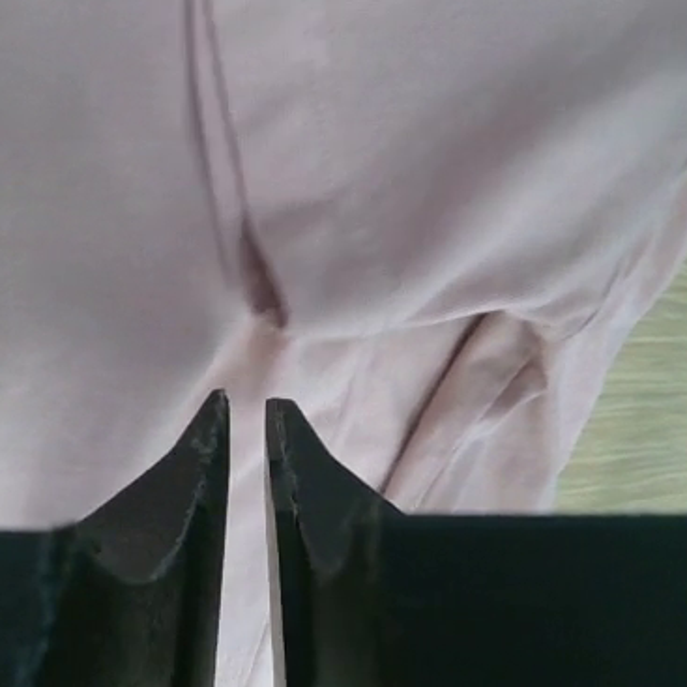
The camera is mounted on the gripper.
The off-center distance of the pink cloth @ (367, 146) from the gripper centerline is 1 in right.
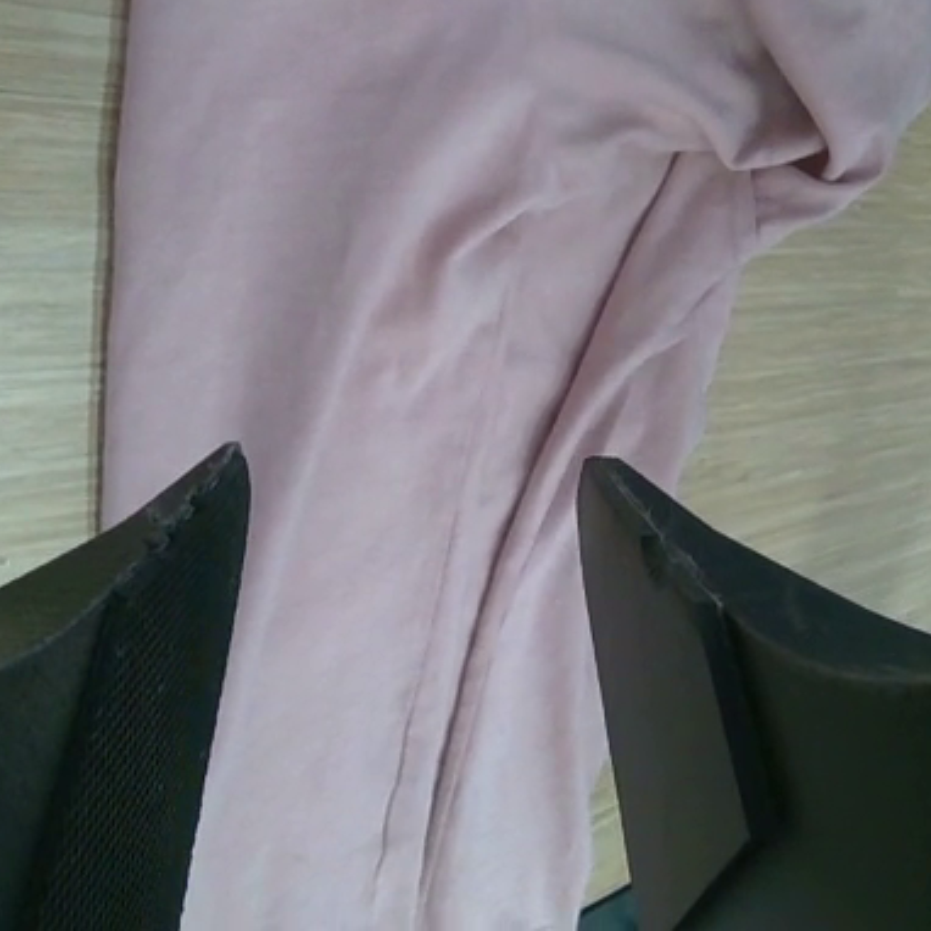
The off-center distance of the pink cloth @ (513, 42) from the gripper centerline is 1 in right.
